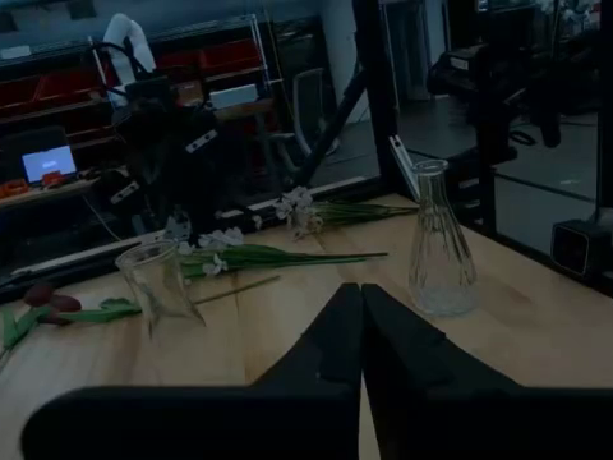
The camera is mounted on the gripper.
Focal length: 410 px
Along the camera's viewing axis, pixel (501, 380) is 5.9 cm out.
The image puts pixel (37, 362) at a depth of 50.4 cm.
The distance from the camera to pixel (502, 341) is 35.2 cm.
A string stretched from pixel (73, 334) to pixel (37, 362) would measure 5.6 cm.
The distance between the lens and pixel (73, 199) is 326.9 cm.
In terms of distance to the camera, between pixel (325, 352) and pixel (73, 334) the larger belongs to pixel (73, 334).
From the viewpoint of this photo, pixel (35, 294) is 66.0 cm away.
